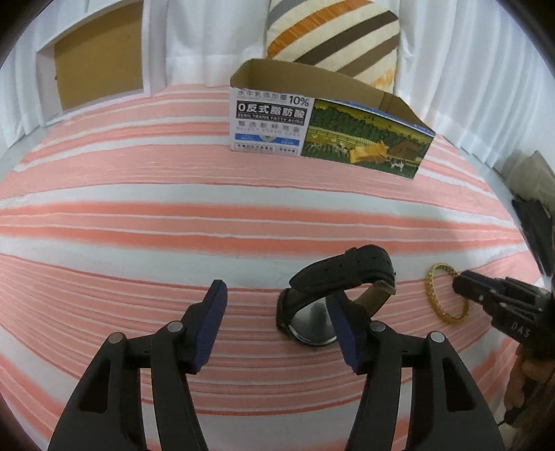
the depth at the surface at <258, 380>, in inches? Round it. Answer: 4 inches
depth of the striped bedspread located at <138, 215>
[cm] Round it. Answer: 16 centimetres
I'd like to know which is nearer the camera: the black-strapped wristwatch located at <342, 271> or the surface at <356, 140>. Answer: the black-strapped wristwatch located at <342, 271>
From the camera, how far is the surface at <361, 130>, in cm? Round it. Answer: 21 centimetres
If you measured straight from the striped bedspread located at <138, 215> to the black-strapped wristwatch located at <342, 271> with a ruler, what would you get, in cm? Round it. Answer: 16 centimetres
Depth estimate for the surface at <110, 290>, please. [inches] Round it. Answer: 4 inches
